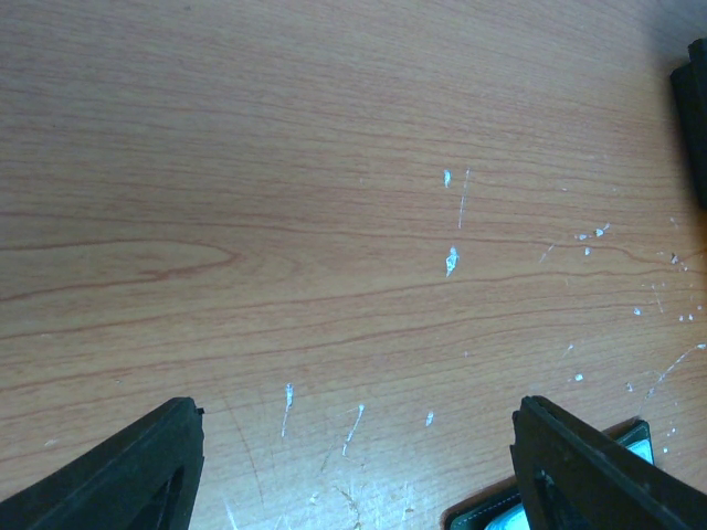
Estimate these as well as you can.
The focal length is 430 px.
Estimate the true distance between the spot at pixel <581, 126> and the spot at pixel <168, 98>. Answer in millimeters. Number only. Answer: 224
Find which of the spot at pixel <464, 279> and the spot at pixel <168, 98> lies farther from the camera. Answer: spot at pixel <464, 279>
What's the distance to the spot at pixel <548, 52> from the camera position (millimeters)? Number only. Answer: 239
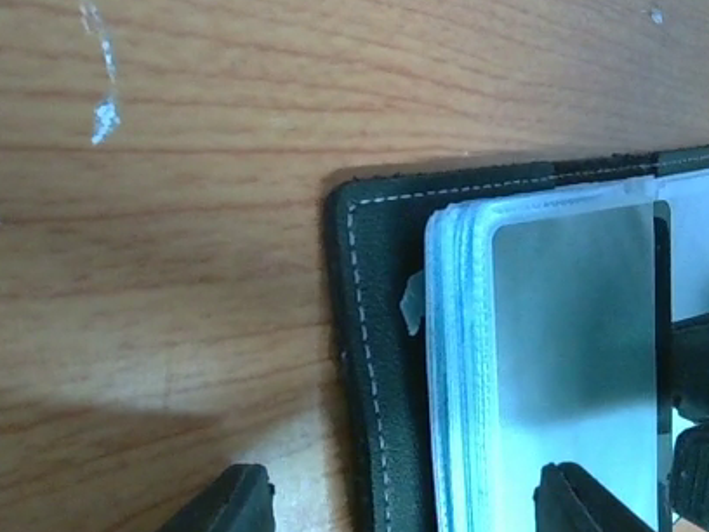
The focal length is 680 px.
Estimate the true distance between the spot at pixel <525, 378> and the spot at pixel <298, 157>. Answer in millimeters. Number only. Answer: 56
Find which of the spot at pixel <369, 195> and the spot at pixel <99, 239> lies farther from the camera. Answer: spot at pixel <369, 195>
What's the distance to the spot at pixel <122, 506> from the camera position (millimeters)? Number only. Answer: 87
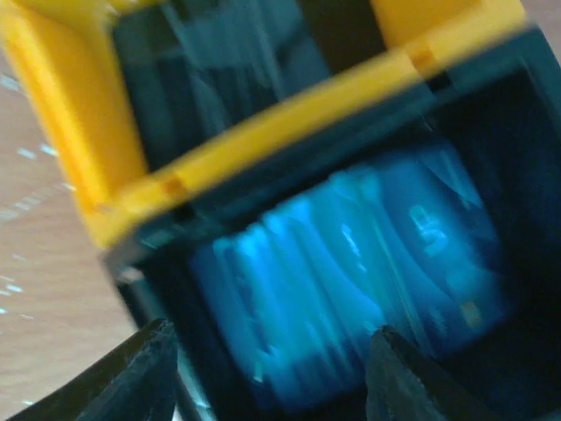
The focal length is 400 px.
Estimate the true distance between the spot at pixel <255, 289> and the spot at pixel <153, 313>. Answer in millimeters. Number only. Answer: 45
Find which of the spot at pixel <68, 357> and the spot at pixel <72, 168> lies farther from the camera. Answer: spot at pixel <68, 357>
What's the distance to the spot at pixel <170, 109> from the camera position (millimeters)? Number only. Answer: 194
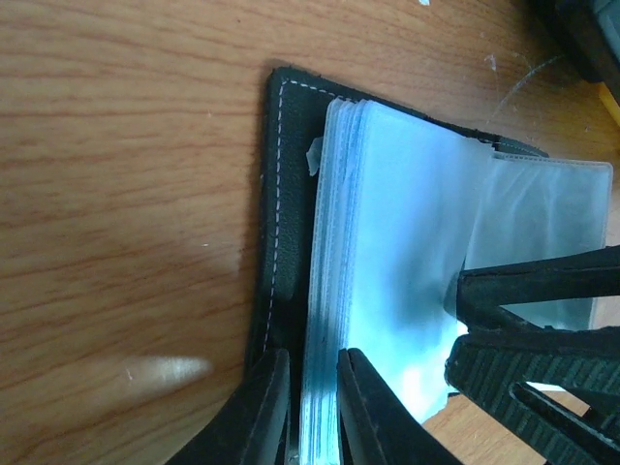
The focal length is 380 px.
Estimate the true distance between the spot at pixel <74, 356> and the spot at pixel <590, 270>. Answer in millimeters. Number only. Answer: 128
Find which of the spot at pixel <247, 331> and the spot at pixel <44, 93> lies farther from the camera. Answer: spot at pixel <247, 331>
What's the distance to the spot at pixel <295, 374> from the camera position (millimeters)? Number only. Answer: 98
